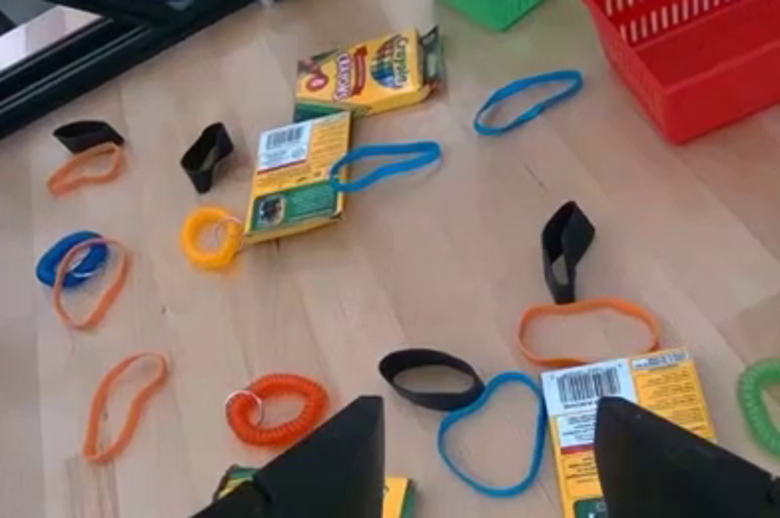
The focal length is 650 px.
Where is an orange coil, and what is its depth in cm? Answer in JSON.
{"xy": [278, 385], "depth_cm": 36.8}
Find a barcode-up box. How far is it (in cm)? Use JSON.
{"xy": [651, 379], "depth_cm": 30.2}
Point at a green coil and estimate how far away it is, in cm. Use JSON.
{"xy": [775, 371], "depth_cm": 29.6}
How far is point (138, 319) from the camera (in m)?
0.431
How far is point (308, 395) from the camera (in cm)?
35.9
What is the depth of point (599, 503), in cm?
28.0
